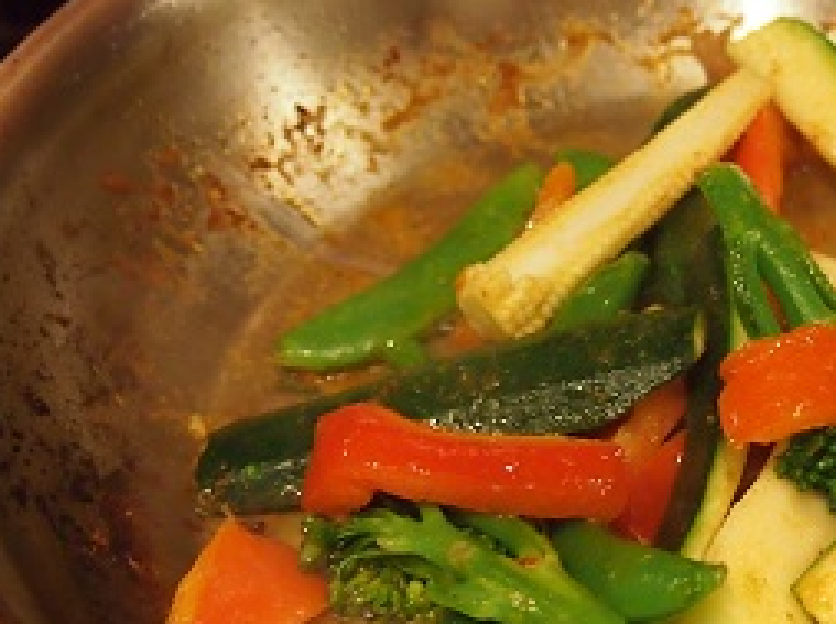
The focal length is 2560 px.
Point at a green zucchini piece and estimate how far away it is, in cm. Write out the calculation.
Position in the image: (460, 401)
Endpoints: (196, 473), (698, 335)
Span in the image = sqrt((698 - 196)**2 + (473 - 335)**2) = 521 px
Actual span ~ 8.5 cm
Distance from the camera = focal length * actual span / span in the image = 2560 * 8.5 / 521 = 41.8 cm
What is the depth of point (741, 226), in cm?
43.0
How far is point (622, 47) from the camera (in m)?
0.50
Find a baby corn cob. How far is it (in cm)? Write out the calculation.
Position in the image: (603, 216)
Endpoints: (474, 325), (764, 84)
Span in the image = sqrt((764 - 474)**2 + (325 - 84)**2) = 377 px
Actual span ~ 6.6 cm
Distance from the camera = focal length * actual span / span in the image = 2560 * 6.6 / 377 = 44.8 cm
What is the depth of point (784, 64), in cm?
47.0
